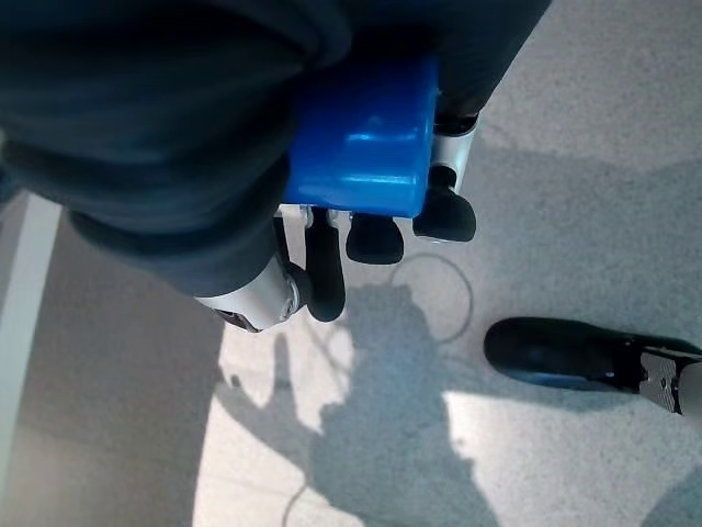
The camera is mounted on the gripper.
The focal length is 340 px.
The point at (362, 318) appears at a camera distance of 411 millimetres.
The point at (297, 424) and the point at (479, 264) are 282 millimetres apart.
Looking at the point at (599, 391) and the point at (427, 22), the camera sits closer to the point at (427, 22).
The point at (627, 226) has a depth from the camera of 378 millimetres.
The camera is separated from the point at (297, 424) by 406 millimetres.
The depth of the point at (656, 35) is 386 millimetres.
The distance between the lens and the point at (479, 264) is 401 millimetres.
